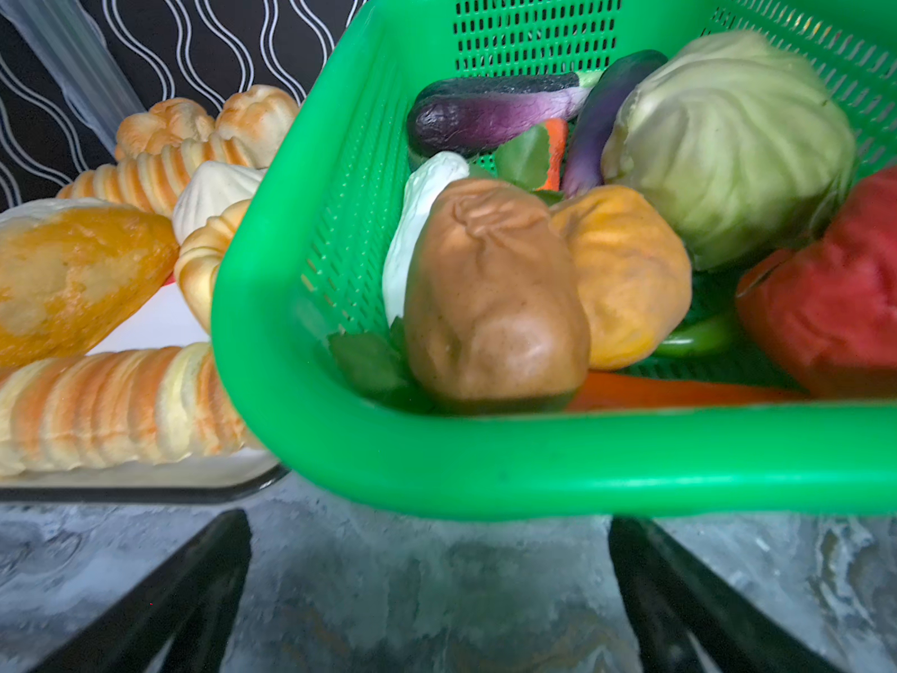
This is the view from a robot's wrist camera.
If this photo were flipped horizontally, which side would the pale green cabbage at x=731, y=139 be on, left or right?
left
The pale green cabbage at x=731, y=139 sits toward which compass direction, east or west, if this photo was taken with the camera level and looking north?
east
